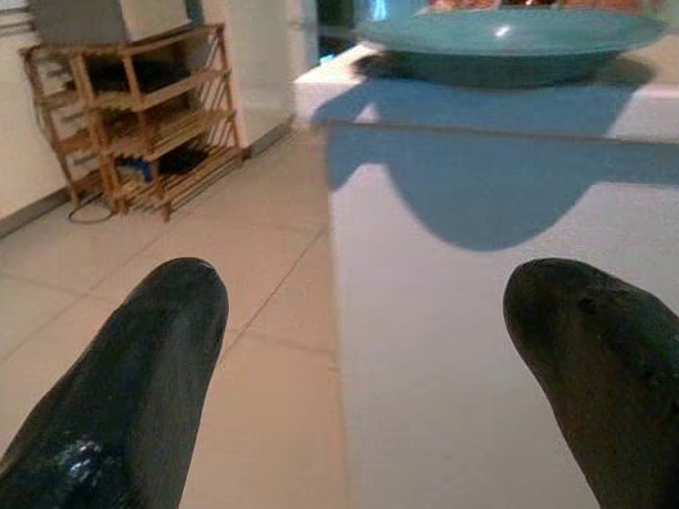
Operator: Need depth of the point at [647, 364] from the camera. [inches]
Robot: approximately 2.6 in
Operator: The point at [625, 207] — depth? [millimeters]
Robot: approximately 420 mm
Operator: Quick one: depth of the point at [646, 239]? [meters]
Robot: approximately 0.429 m
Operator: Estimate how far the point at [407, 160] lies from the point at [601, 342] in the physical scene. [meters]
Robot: approximately 0.405 m
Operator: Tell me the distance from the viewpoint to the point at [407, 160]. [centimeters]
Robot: approximately 46.8 cm
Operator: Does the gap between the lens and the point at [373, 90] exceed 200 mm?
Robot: yes
